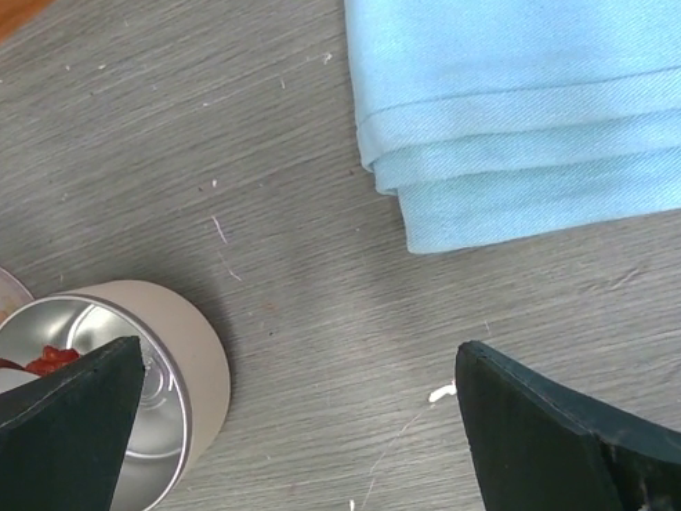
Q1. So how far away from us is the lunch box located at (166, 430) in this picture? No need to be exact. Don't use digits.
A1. Thirty centimetres.

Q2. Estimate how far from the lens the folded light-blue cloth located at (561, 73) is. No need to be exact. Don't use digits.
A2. Twenty-two centimetres.

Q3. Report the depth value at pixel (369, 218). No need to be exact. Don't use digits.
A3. Twenty-eight centimetres.

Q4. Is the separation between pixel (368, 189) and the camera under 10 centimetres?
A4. Nope.

